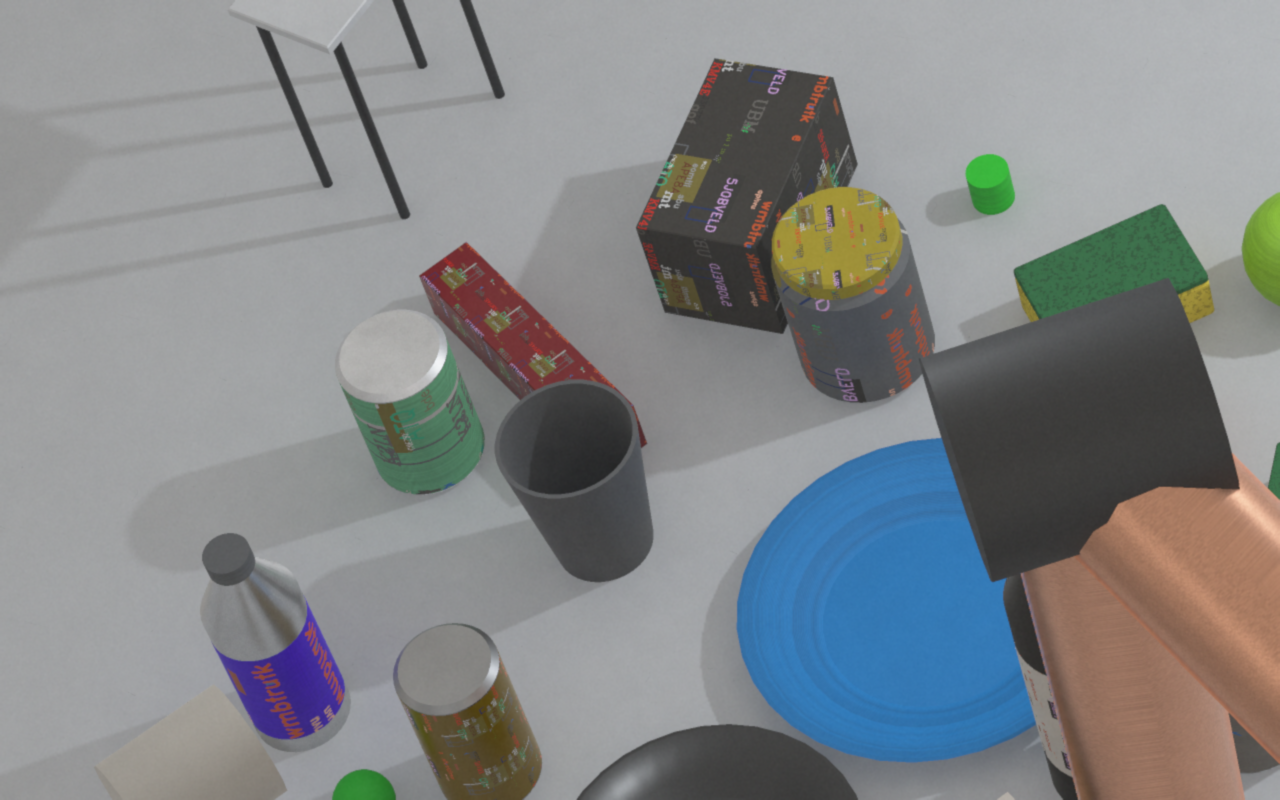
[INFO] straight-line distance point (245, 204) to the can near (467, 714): 2 ft
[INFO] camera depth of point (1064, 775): 9 ft
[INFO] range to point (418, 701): 10 ft
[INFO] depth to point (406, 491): 10 ft
